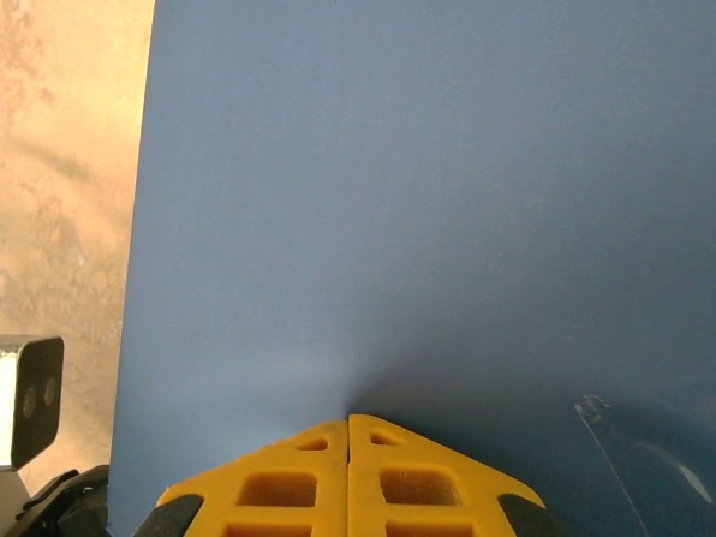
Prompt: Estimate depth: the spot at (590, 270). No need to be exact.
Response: 7 cm

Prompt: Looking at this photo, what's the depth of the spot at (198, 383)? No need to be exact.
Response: 12 cm

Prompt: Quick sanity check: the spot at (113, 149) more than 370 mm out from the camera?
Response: No

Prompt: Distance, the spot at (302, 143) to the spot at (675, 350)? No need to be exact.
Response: 8 cm

